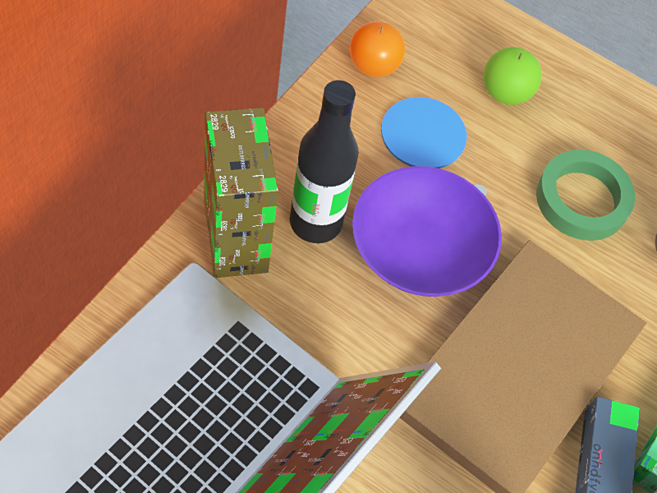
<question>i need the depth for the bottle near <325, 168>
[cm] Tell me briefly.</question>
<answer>108.8 cm or so.</answer>
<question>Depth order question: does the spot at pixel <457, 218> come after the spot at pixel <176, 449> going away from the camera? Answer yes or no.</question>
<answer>yes</answer>
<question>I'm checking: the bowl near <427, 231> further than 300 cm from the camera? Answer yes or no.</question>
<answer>no</answer>
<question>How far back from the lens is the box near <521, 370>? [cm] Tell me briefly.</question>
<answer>Approximately 113.3 cm.</answer>
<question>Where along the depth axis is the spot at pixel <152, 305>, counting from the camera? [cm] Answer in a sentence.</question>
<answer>Its depth is about 114.0 cm.</answer>
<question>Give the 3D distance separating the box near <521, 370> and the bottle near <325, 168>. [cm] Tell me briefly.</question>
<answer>~29.2 cm</answer>
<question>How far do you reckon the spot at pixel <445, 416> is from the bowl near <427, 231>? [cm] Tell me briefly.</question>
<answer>Best guess: 22.8 cm.</answer>
